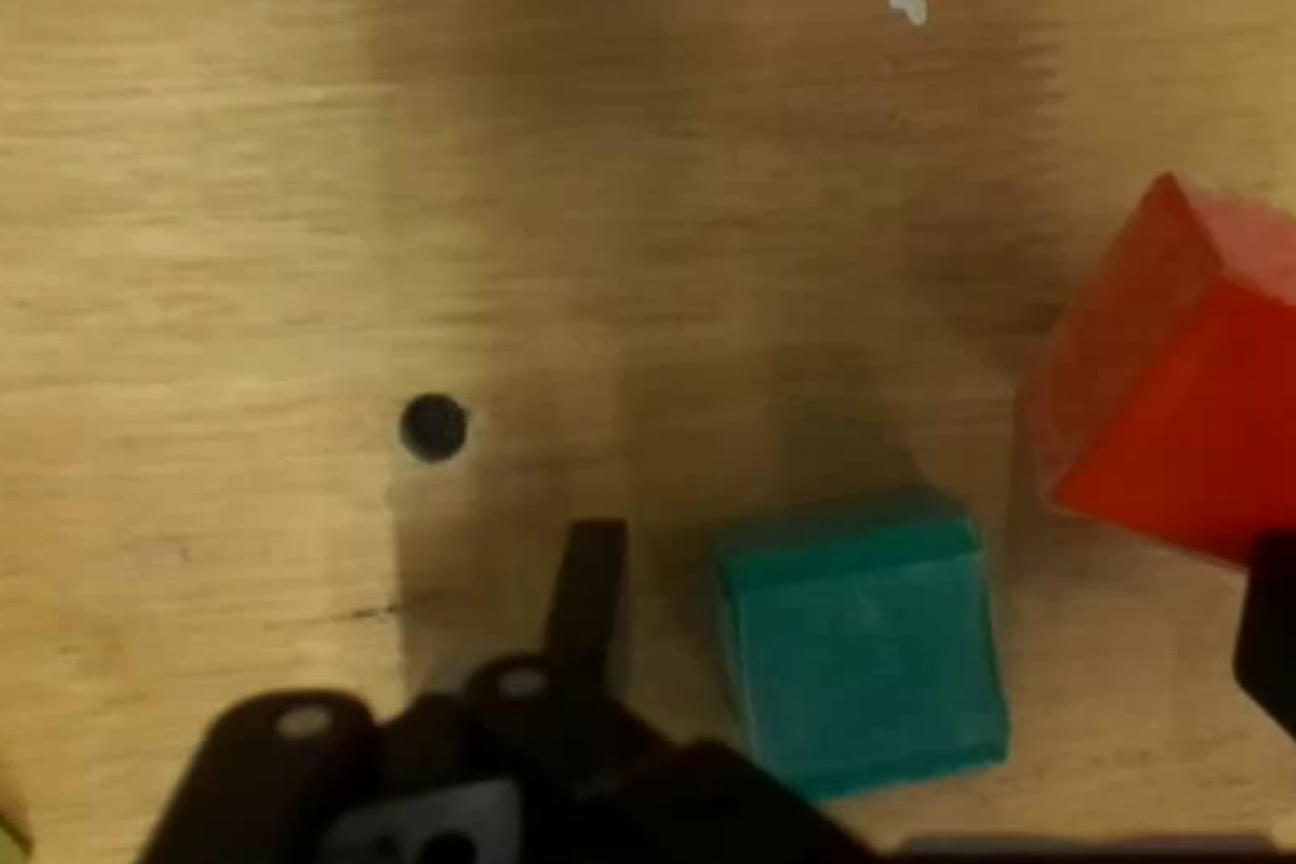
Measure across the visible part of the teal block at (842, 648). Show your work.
Actual size ≈ 3.2 cm
Opposite edges: (725, 672), (990, 619)
Apparent size = √((990 - 725)² + (672 - 619)²) = 270 px
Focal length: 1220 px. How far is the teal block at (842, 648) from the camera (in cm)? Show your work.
Depth = focal length × actual size / apparent size = 1220 × 3.2 / 270 = 14.5 cm
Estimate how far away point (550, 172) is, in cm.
16.2
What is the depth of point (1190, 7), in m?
0.166
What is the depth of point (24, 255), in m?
0.157
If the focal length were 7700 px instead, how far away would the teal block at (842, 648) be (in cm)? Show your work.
Depth = focal length × actual size / apparent size = 7700 × 3.2 / 270 = 91.3 cm
